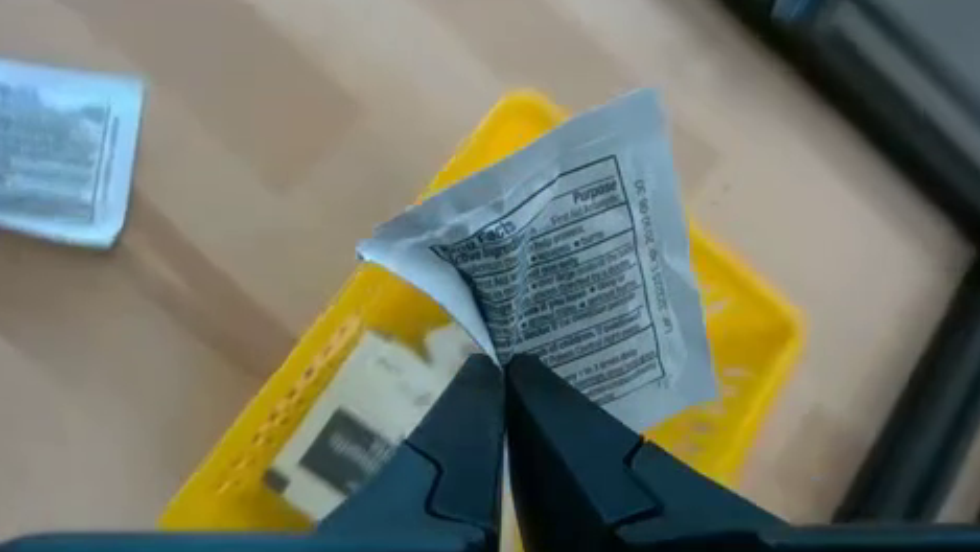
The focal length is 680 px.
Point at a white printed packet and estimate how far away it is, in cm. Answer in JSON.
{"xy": [34, 182], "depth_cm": 20.7}
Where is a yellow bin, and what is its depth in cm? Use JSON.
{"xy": [755, 325], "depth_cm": 20.5}
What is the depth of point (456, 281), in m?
0.10
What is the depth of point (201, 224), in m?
0.22
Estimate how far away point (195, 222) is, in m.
0.22
